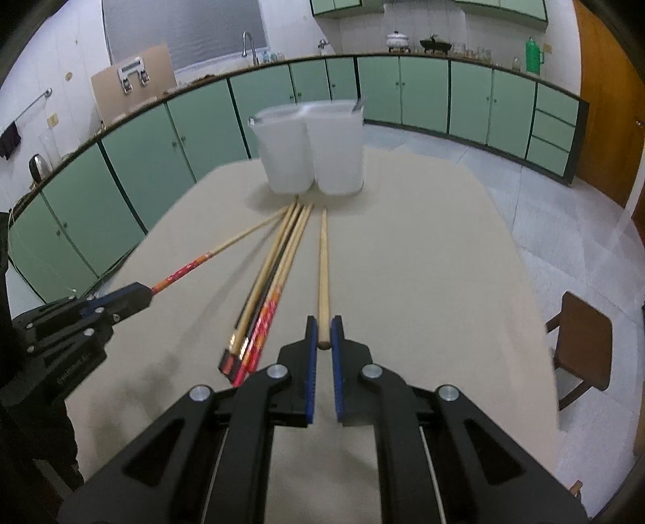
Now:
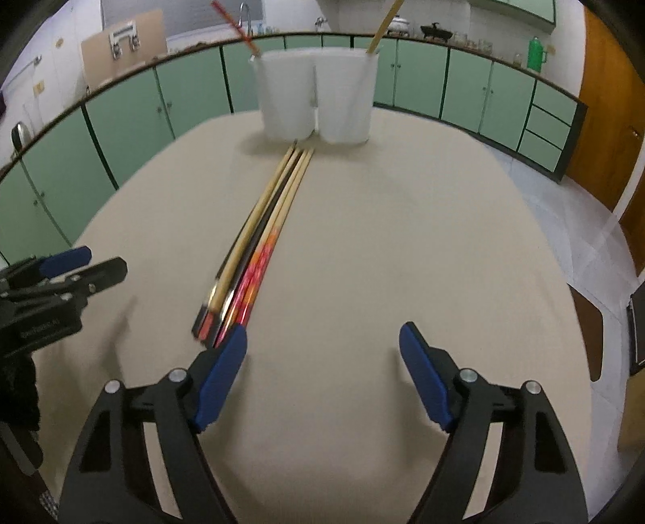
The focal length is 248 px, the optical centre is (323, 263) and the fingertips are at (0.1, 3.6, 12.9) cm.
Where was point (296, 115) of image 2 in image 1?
[295, 171]
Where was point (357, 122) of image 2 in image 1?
[350, 174]
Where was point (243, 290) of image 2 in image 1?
[255, 338]
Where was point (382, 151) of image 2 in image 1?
[377, 197]
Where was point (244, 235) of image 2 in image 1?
[254, 293]
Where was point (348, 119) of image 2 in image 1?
[341, 173]
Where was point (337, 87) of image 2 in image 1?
[328, 145]
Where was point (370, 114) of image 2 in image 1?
[362, 165]
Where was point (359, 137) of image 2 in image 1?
[353, 187]
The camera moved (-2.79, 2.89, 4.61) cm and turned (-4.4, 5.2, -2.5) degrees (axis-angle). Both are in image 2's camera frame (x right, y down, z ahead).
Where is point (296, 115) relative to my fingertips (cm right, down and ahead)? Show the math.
Match in image 1: (295, 171)
Lens distortion: too large to triangulate
Depth by eye: about 27.0 cm
Right of the camera: about -3.5 cm
Down from the camera: about -18.7 cm
From the fingertips = (right, down, depth) - fingertips = (-3.5, -18.7, 27.0) - (0.1, 3.6, 12.9) = (-3.6, -22.3, 14.1) cm
Between the fingers? no
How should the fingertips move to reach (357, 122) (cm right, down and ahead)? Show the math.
Match in image 1: (350, 174)
Lens distortion: too large to triangulate
Depth by eye: about 26.4 cm
Right of the camera: about 4.1 cm
Down from the camera: about -17.2 cm
From the fingertips = (right, down, depth) - fingertips = (4.1, -17.2, 26.4) - (0.1, 3.6, 12.9) = (4.0, -20.8, 13.5) cm
Between the fingers? no
